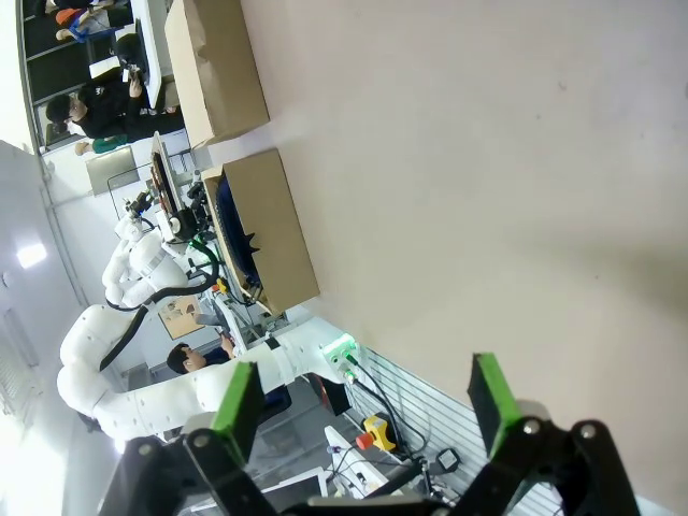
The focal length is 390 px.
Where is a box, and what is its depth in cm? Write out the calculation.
Position in the image: (259, 185)
Edges: (238, 161), (282, 311)
Size in the image = √((282 - 238)² + (311 - 161)²) = 156 px
True size ≈ 23.3 cm
Distance from the camera = focal length · true size / size in the image = 390 · 23.3 / 156 = 58.2 cm
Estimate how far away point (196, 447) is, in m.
0.089
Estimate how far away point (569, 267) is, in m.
0.222
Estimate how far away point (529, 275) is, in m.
0.255
